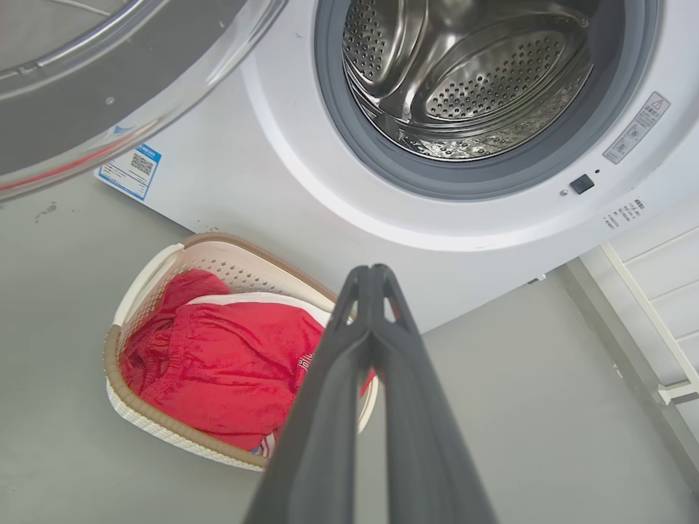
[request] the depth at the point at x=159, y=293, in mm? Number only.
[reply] 475
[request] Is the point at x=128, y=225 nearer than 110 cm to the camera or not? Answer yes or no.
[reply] Yes
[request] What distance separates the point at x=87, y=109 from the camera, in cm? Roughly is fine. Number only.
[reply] 24
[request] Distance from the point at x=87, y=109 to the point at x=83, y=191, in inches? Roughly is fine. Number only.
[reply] 15
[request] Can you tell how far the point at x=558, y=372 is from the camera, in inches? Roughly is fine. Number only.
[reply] 45
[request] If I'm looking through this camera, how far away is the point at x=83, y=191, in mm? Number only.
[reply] 562
